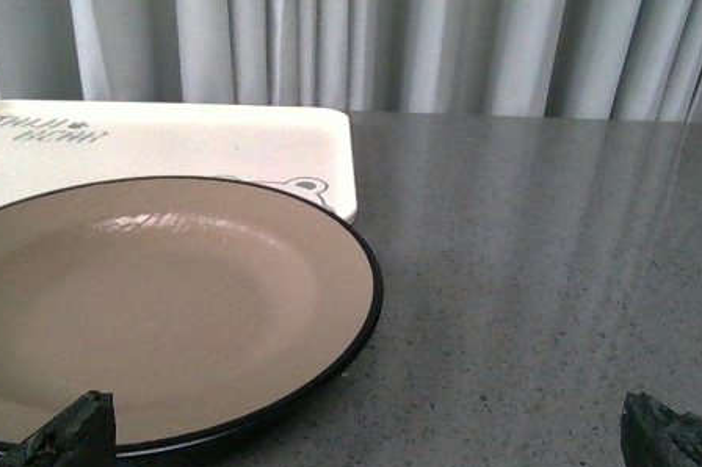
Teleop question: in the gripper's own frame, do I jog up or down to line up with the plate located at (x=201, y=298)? down
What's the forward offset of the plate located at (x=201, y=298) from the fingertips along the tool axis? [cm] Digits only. 20.2
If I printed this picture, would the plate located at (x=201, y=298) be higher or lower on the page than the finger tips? higher
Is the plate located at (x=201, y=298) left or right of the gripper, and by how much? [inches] left by 2.5
